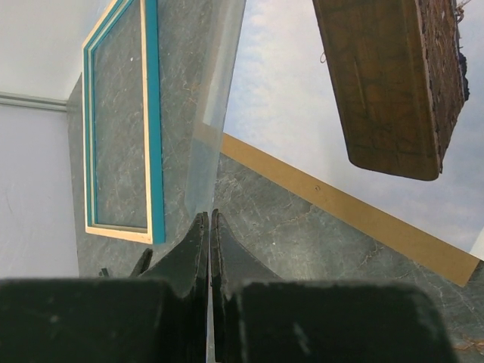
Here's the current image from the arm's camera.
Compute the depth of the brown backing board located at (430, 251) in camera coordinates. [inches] 7.8 in
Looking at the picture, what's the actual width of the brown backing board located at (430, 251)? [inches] 0.8 in
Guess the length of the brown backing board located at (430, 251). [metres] 0.240 m
